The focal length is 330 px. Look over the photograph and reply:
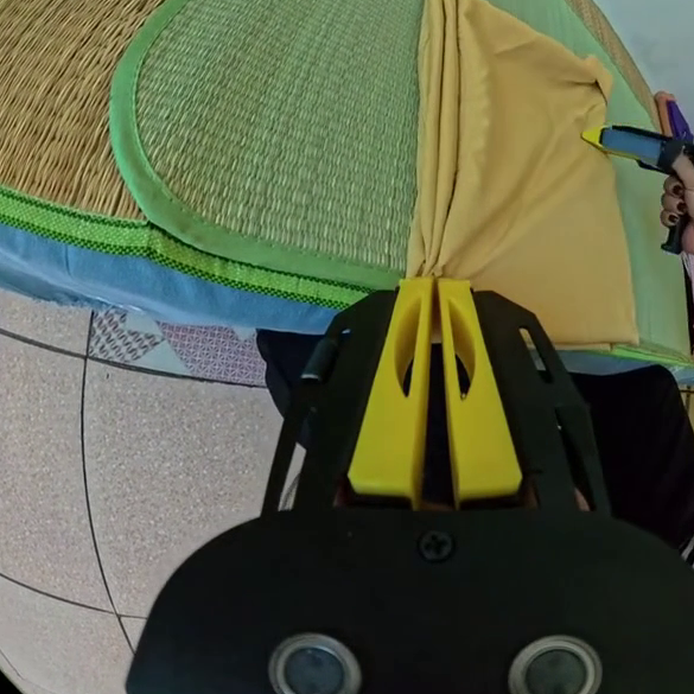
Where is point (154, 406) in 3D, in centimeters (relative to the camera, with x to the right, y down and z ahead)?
(-54.5, 17.6, 87.8)

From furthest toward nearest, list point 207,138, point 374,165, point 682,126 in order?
point 682,126, point 374,165, point 207,138

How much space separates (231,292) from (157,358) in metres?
0.775

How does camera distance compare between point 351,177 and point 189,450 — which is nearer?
point 351,177

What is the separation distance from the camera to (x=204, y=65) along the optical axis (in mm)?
189

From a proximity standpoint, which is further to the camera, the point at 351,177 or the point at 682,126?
the point at 682,126

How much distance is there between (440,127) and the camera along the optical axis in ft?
0.860

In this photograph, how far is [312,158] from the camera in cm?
23.6

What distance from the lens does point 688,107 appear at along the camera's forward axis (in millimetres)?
796

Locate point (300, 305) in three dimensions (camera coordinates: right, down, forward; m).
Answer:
(-0.037, -0.032, 0.261)

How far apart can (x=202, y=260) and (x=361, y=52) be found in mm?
254

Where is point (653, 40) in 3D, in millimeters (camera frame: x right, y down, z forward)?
(1253, -1329, 590)

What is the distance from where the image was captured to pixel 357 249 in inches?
9.91

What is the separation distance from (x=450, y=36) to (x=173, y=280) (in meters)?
0.383

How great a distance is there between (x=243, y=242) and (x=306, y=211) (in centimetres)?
5.3

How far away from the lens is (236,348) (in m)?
0.960

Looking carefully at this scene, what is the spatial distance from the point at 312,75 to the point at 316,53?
0.028m

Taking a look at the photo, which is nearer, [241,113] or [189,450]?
[241,113]

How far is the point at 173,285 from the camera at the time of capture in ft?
0.752

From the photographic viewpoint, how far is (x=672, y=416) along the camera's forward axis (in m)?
0.527

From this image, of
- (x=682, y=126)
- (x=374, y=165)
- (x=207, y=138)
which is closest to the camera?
(x=207, y=138)

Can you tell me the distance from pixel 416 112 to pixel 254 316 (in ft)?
0.836

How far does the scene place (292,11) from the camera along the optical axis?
0.703 ft
